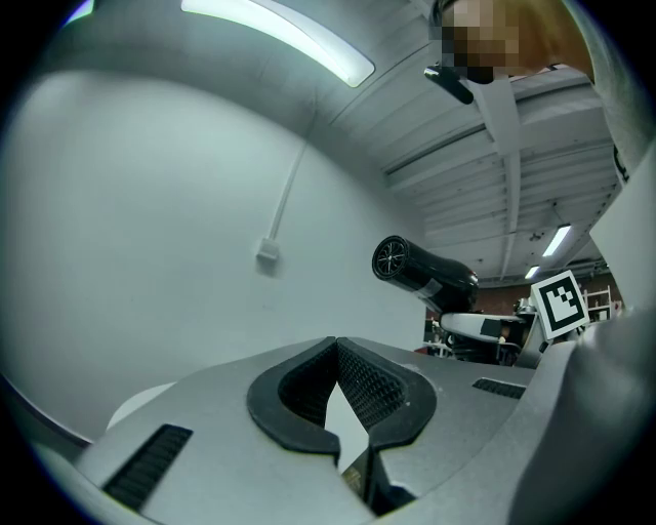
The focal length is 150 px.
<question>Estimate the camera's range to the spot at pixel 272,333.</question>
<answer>About 66.9 centimetres.</answer>
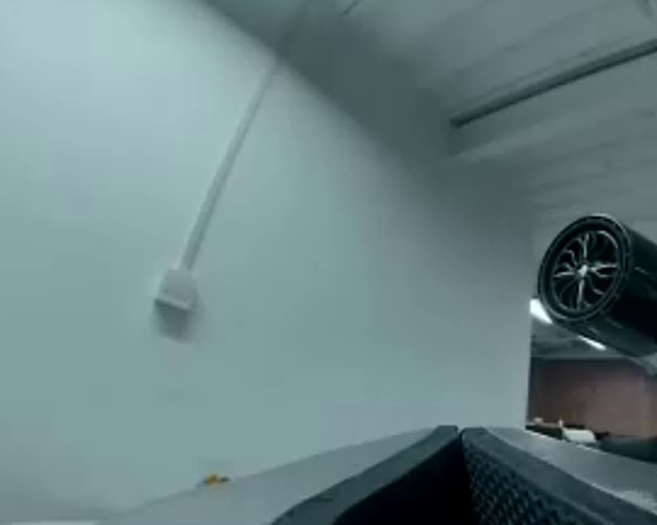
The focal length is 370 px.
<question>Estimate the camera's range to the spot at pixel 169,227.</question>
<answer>About 99.2 centimetres.</answer>
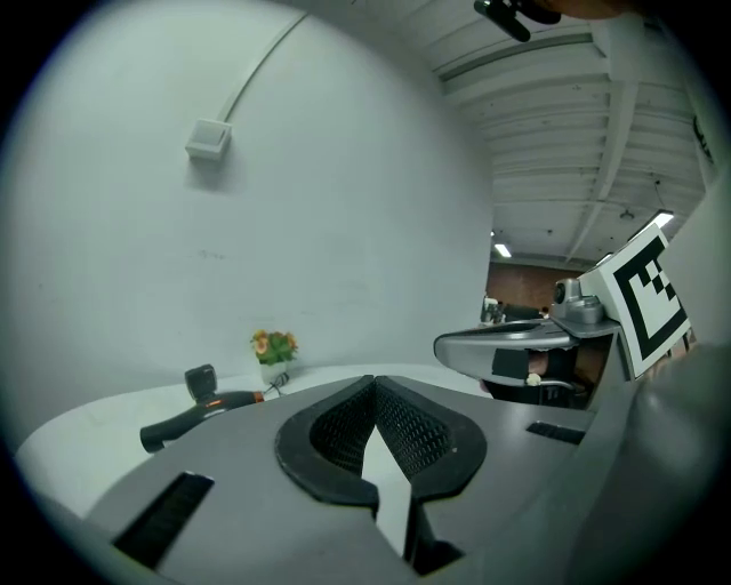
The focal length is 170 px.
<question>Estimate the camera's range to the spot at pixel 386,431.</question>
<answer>About 8.9 centimetres.</answer>
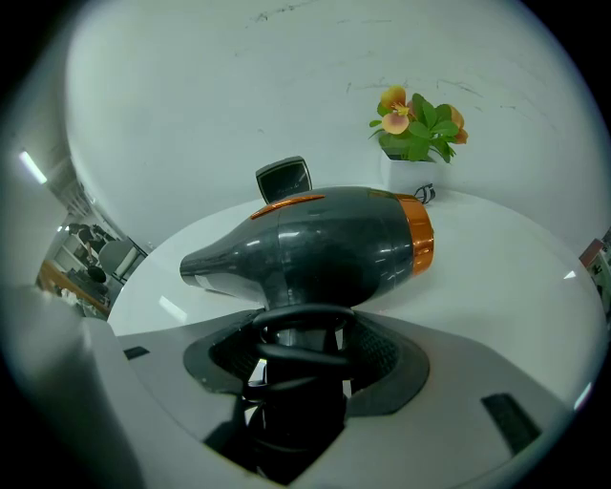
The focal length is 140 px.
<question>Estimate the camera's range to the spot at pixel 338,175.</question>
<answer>About 23.6 centimetres.</answer>
